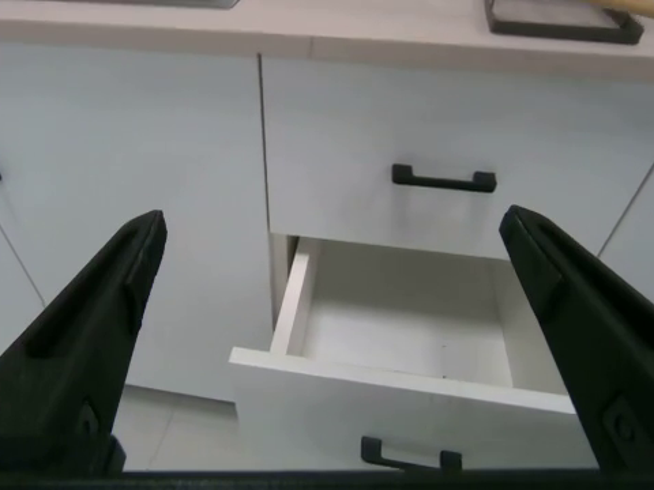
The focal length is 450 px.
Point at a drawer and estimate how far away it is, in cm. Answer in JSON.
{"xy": [568, 135], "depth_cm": 41.0}
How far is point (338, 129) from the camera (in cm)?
43.8
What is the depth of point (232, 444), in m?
0.846
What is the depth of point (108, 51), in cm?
41.9
